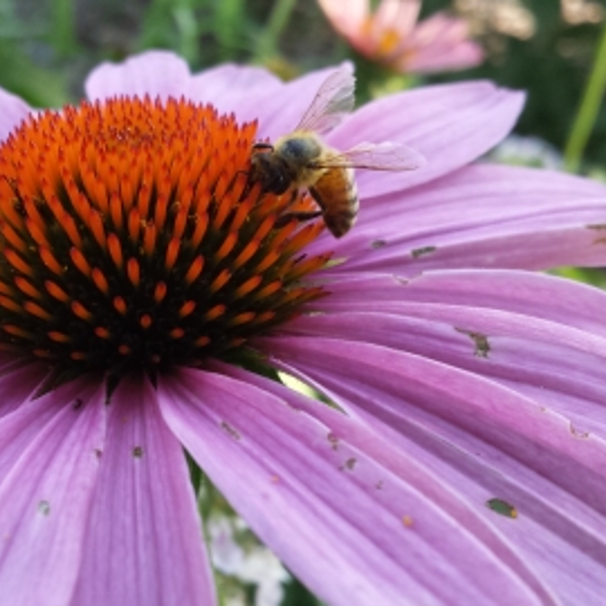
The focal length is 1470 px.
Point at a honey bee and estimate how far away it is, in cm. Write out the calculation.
Position in the image: (324, 160)
Endpoints: (277, 223), (353, 77)
Size in pixels = √((353 − 277)² + (223 − 77)²) = 165 px
Real size ≈ 1.6 cm
Depth = focal length × real size ÷ size in pixels = 1470 × 1.6 ÷ 165 = 14.3 cm
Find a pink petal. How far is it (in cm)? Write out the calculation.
Position in the image: (398, 467)
Endpoints: (209, 364), (551, 598)
Size in pixels = √((551 − 209)² + (598 − 364)²) = 414 px
Real size ≈ 3.1 cm
Depth = focal length × real size ÷ size in pixels = 1470 × 3.1 ÷ 414 = 11.0 cm
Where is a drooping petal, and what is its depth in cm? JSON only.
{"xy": [461, 205], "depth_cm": 14.7}
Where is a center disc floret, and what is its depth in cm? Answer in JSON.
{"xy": [124, 239], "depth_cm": 13.5}
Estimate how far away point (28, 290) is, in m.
0.13
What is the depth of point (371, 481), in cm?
10.7
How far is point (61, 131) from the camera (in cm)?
14.1
